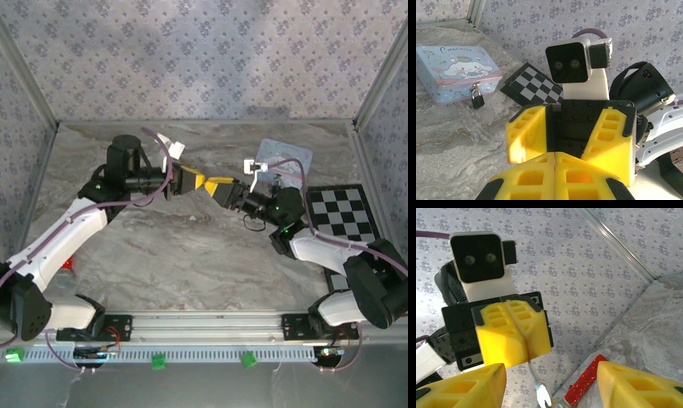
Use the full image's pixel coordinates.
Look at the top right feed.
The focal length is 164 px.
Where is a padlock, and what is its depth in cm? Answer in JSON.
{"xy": [477, 99], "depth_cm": 43.4}
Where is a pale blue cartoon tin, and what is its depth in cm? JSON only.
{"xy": [452, 70], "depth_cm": 38.5}
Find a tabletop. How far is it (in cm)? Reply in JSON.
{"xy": [449, 137], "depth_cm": 35.7}
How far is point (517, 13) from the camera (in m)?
0.682
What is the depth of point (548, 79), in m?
0.650
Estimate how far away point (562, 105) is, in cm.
18.0
